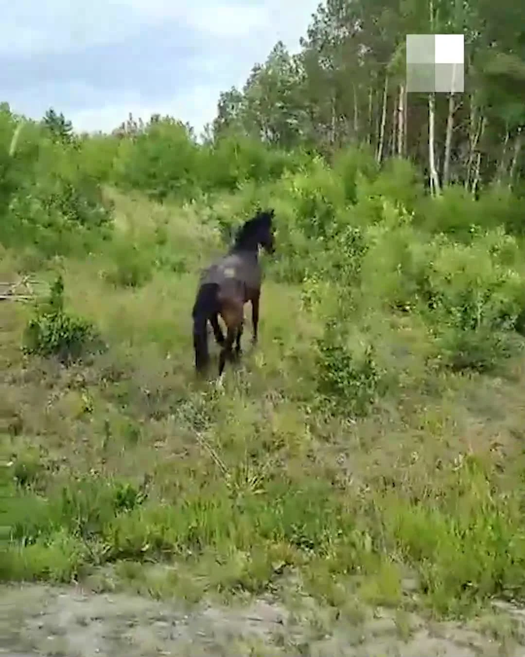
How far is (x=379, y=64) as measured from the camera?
27.1 metres

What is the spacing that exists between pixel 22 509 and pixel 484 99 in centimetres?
1849

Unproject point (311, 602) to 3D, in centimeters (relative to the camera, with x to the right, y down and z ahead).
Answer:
(23, 125, 464)

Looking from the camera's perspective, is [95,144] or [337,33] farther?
[337,33]

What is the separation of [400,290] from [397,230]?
11.9 feet

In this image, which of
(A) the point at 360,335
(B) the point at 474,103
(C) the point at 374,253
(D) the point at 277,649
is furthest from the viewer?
(B) the point at 474,103

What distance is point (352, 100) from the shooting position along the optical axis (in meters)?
29.9

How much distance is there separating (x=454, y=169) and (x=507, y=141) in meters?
2.67

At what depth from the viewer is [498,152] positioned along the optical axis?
27.2 meters

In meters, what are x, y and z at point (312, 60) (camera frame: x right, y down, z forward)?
(1.44, -7.73, 29.17)

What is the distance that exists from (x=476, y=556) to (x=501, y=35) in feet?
59.1

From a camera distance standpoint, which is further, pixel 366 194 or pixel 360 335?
pixel 366 194

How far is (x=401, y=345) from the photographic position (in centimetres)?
1046

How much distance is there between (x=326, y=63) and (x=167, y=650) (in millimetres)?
26740

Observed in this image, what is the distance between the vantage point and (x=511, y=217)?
20.1m

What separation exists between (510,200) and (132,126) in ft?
26.5

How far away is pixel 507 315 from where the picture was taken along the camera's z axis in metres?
11.3

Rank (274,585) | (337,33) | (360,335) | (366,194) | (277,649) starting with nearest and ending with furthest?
(277,649) < (274,585) < (360,335) < (366,194) < (337,33)

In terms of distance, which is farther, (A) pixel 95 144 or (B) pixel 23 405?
(A) pixel 95 144

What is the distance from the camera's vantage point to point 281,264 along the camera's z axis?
13.4 metres

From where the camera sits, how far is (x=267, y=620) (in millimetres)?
4434

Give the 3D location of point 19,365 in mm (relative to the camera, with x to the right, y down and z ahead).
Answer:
(-2186, 335, 9109)

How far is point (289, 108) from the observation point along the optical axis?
31.8 m
